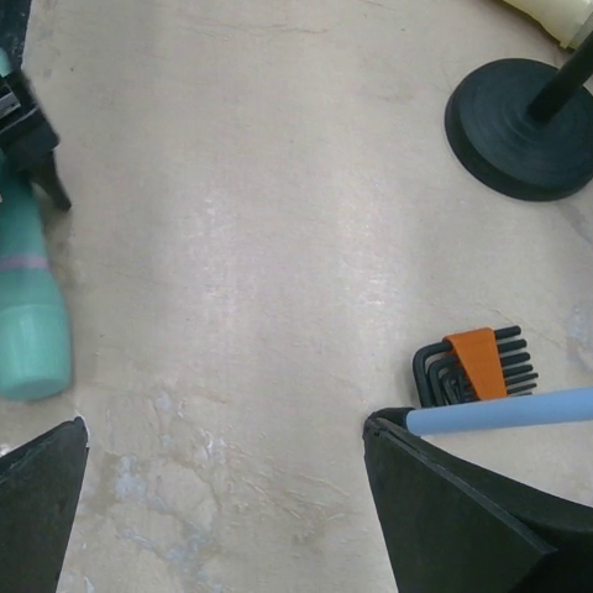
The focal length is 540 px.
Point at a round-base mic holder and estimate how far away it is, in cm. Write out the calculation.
Pixel: (530, 157)
Edges: (460, 84), (592, 176)
Size in pixels = √((592 - 460)² + (176 - 84)²) = 161 px
Physical size ≈ 10.5 cm
Depth = focal length · physical size / size in pixels = 540 · 10.5 / 161 = 35.2 cm
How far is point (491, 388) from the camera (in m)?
0.297
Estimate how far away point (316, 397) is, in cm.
30.2
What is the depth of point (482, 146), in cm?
34.9
